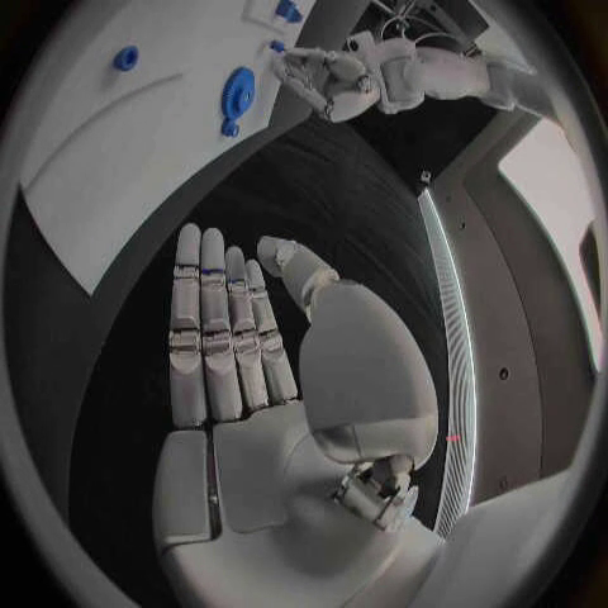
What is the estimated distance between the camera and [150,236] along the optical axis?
15.3 cm

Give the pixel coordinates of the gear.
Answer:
[237,93]

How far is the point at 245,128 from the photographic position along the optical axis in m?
0.221

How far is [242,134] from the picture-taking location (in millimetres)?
227

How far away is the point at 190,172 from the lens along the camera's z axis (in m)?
0.167

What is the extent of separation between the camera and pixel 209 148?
0.574 ft
